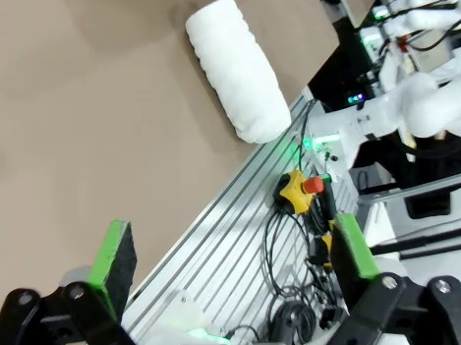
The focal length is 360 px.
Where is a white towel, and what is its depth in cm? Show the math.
Position in the image: (238, 67)
Edges: (204, 7), (274, 139)
Apparent size = sqrt((274 - 204)^2 + (139 - 7)^2) = 149 px
Actual size: about 21.0 cm
Distance from the camera = focal length * actual size / apparent size = 360 * 21.0 / 149 = 50.7 cm
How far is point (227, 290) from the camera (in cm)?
61.2
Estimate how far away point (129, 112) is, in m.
0.39
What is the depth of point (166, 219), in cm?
38.9
